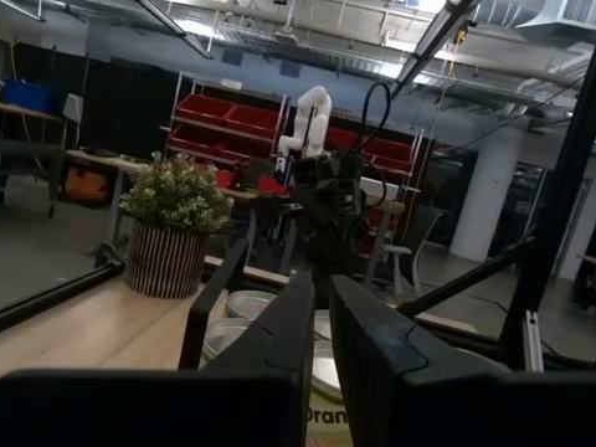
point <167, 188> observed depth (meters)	0.66
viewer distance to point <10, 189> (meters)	4.24
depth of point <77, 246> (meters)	3.14
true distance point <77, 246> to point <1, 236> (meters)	0.52
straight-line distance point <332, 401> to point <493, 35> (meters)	4.17
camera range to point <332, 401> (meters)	0.25
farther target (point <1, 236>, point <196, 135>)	point <196, 135>
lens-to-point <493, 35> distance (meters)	3.60
